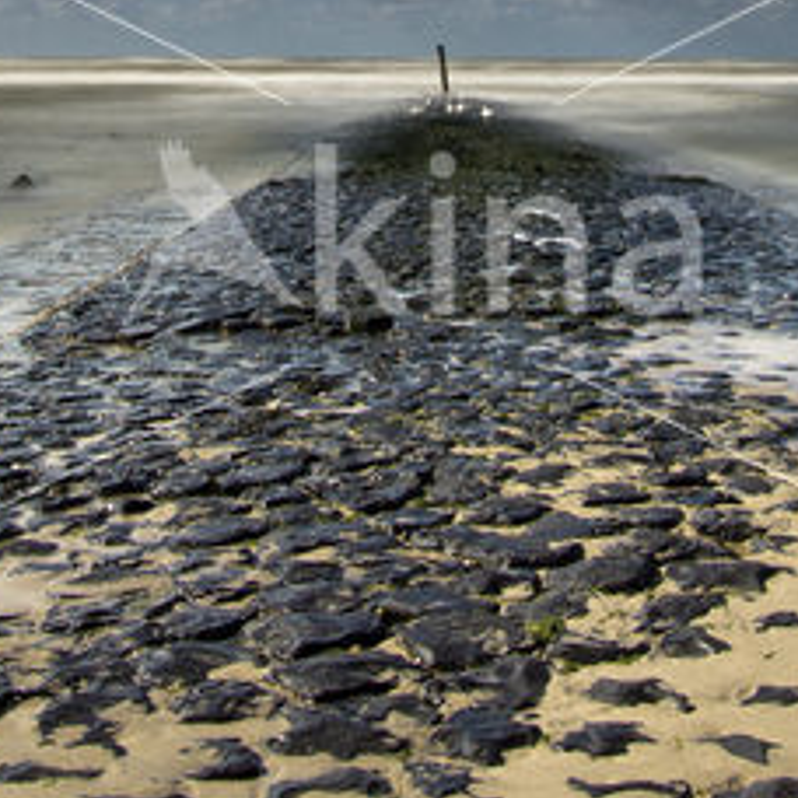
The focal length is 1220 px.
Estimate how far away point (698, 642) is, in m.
4.422
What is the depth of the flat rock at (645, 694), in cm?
404.9
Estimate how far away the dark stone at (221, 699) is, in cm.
399.8
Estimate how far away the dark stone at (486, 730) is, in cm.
377.7
